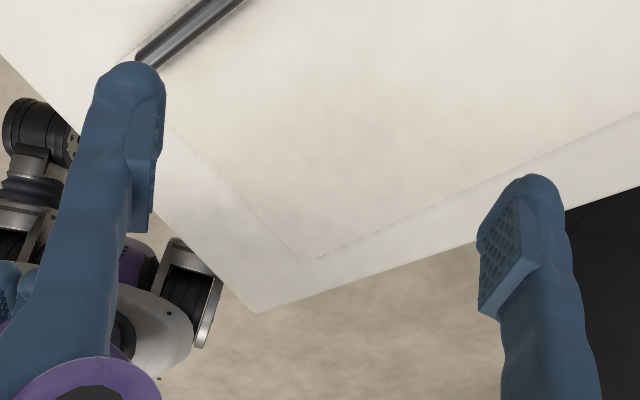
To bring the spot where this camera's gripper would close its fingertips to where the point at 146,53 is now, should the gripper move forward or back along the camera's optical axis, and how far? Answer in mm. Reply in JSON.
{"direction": "forward", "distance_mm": 143}

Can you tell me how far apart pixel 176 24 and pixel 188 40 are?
1.1 cm

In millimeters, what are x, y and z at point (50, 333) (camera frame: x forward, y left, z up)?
(61, 37, -18)

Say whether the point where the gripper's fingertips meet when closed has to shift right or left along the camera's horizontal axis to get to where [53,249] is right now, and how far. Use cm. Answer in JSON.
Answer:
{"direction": "left", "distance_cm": 4.8}

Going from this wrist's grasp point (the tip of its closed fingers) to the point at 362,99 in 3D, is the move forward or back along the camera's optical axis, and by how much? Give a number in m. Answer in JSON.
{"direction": "forward", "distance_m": 0.169}

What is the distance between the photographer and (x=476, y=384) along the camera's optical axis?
6.267ft

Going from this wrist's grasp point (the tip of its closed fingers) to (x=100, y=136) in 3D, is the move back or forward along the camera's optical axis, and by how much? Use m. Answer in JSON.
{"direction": "back", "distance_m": 0.037}

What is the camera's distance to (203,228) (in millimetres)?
388

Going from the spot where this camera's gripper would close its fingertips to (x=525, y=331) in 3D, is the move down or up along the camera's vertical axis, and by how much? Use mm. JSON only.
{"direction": "down", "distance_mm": 41}

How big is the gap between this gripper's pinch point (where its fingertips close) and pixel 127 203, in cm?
6.2

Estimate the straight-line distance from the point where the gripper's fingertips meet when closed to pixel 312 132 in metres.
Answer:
0.19

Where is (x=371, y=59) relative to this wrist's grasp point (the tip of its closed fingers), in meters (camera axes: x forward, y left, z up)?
(0.152, -0.028, 0.078)

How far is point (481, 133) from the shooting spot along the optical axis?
1.033 feet

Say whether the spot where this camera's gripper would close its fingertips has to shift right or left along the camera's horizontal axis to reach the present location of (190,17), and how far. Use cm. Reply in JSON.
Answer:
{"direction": "left", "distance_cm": 8.1}

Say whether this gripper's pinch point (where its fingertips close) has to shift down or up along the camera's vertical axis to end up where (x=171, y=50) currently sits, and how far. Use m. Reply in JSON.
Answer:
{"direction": "up", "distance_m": 0.080}

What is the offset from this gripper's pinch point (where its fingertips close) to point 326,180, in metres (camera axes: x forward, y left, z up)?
(0.211, 0.000, 0.003)

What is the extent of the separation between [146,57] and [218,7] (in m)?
0.06

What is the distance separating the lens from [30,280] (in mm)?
185

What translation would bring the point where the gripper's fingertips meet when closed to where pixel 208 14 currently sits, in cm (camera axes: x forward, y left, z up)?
(12.6, 7.0, 9.6)
